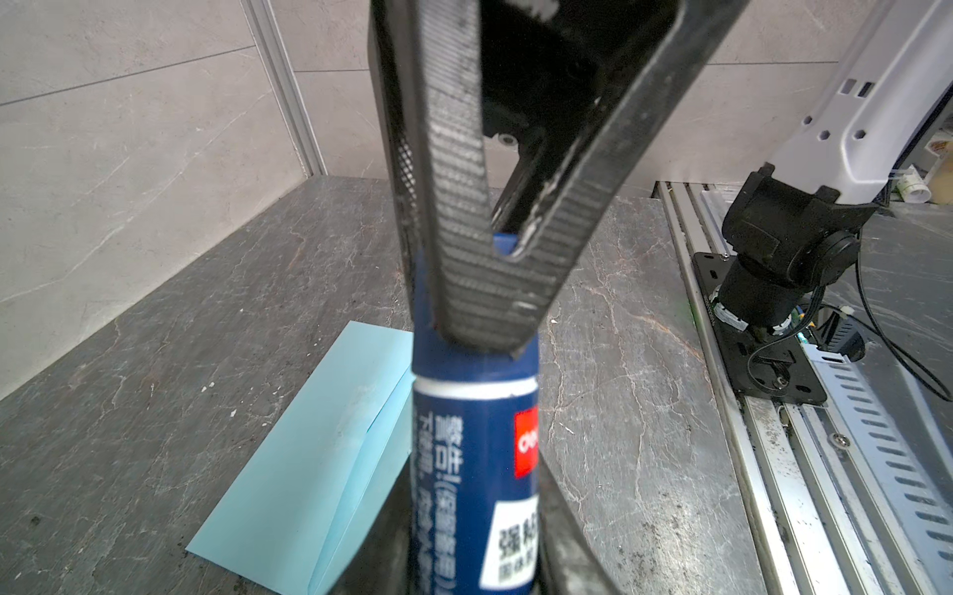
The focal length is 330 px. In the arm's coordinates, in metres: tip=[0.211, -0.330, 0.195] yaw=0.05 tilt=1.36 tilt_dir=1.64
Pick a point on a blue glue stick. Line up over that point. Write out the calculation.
Blue glue stick: pixel (474, 452)
Where the gripper would land: (473, 473)
Error right in the picture ≈ 0.004 m
Error up in the picture ≈ -0.015 m (as if seen from straight overhead; perspective puts the point's pixel above the landing spot)
Picture right, in the arm's axes = (cos(yaw), sin(yaw)) = (cos(0.05), sin(0.05)) = (0.999, 0.050)
Picture up, in the arm's axes = (-sin(yaw), cos(yaw)) = (-0.050, 0.999)
Move = error right × picture right + error up × picture up = 0.004 × (0.999, 0.050) + (-0.015) × (-0.050, 0.999) = (0.005, -0.015) m
Target = tip + move = (0.211, -0.330) + (0.005, -0.015) = (0.216, -0.345) m
Distance to move = √(0.005² + (-0.015)²) = 0.016 m
Already lined up (within 0.02 m)? 0.016 < 0.02, so yes
